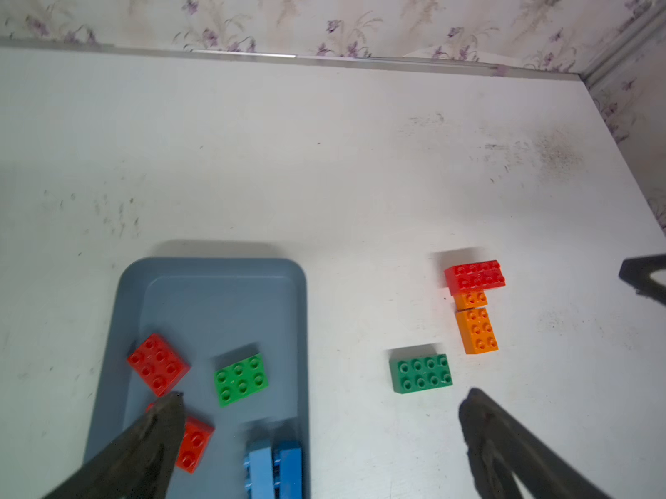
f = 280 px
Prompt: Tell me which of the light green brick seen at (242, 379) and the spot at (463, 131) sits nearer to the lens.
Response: the light green brick seen at (242, 379)

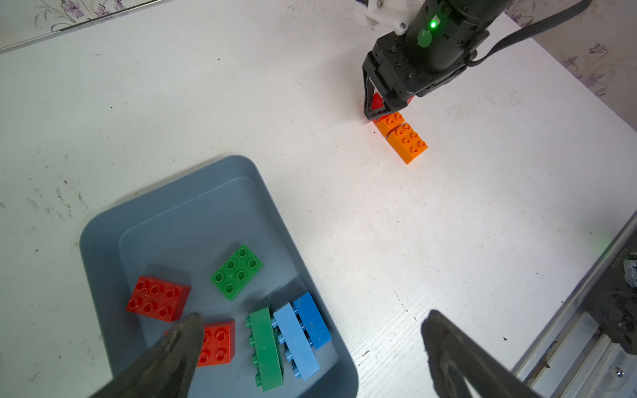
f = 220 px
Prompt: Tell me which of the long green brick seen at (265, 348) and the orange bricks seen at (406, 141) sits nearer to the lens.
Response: the long green brick

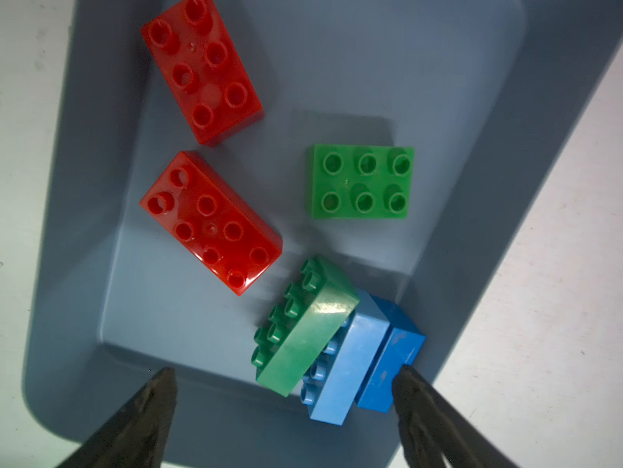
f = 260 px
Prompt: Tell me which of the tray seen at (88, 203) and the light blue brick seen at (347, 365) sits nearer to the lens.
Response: the tray

